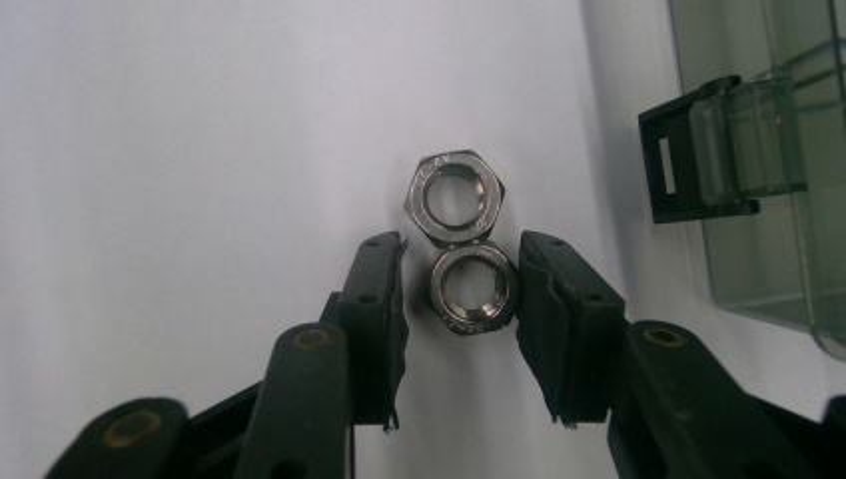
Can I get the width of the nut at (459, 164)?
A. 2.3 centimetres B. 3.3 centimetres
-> A
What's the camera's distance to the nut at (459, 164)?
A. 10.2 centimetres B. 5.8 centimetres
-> A
